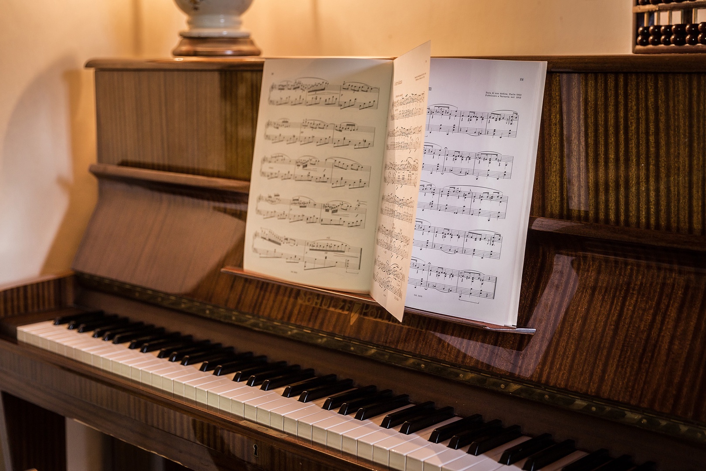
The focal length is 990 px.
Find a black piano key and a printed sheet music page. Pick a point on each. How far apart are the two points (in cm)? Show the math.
Black piano key: at (382, 407), depth ≈ 115.2 cm
Printed sheet music page: at (402, 178), depth ≈ 114.3 cm
Difference in the image plane ≈ 26.7 cm
Depth difference = 115.2 - 114.3 = 0.9 cm
Straight-line distance = sqrt(difference in the image plane^2 + depth difference^2) = sqrt(26.7^2 + 0.9^2) = 26.7 cm
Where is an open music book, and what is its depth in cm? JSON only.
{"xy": [396, 179], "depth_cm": 116.5}
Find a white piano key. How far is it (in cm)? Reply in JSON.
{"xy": [401, 439], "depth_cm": 107.8}
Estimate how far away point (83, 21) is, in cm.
168.1
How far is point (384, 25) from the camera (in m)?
1.581
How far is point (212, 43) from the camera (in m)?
1.520
